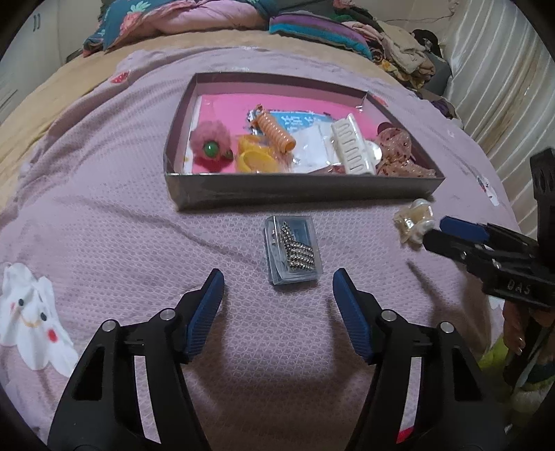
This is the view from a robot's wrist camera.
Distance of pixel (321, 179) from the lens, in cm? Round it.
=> ~16 cm.
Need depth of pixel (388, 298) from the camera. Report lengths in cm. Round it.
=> ~15 cm.
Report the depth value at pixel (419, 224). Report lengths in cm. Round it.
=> ~16 cm.
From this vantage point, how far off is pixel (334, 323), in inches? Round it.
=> ~5 in.
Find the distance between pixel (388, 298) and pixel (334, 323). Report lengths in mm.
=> ~52 mm.
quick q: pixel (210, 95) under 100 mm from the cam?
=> No.
